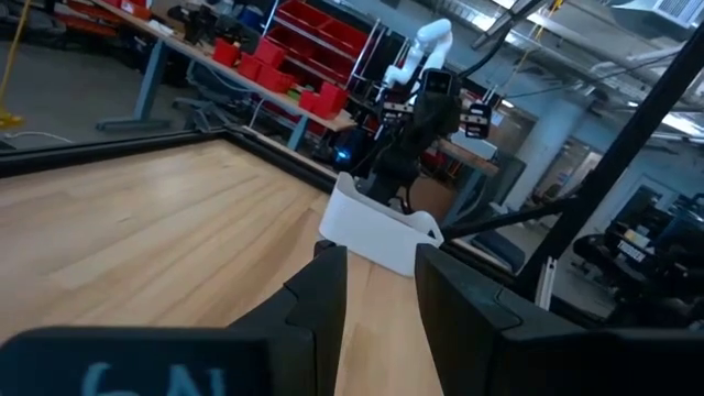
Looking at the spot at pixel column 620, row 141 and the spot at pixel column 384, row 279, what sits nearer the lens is the spot at pixel column 384, row 279.
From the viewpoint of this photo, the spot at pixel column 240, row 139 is 78cm away.
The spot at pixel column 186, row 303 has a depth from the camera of 32cm.
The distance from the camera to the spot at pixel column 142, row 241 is 36cm.
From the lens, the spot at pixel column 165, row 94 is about 362cm away.
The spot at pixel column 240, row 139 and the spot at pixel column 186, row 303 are 52cm apart.
